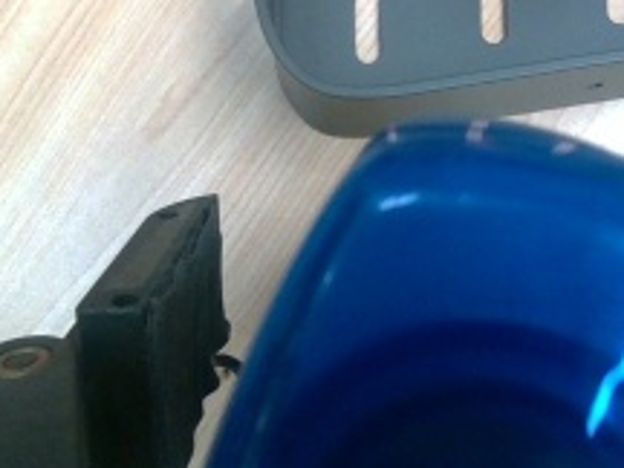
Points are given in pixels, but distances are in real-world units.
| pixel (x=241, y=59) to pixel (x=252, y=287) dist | 2.9 in |
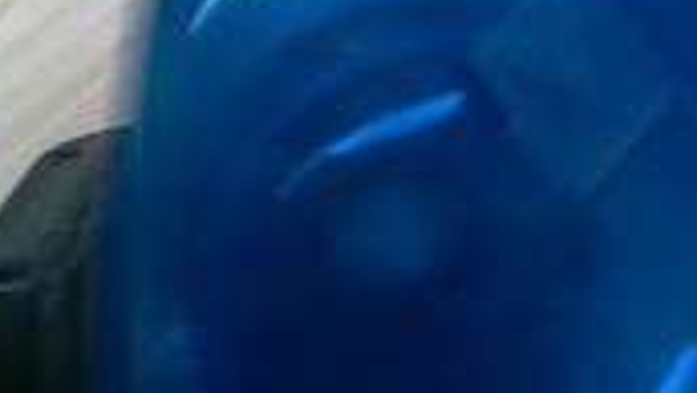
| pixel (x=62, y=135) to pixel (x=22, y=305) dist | 5.6 in |
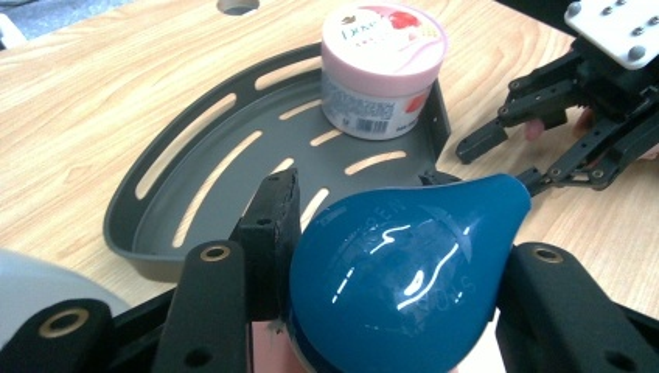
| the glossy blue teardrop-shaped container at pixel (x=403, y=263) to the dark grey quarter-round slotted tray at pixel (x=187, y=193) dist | 8.7 in |
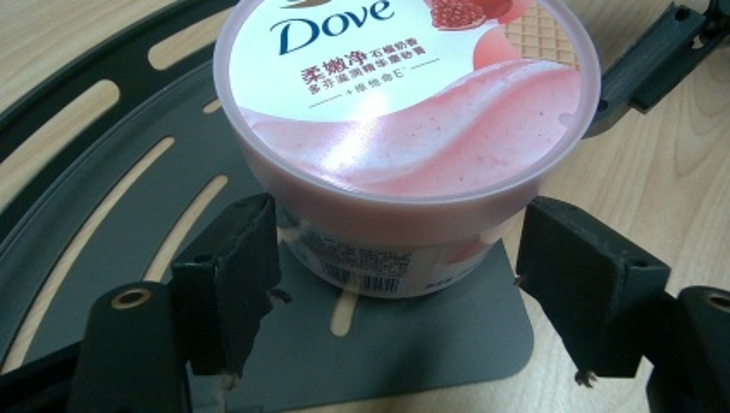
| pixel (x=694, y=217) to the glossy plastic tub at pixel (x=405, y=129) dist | 6.4 in |
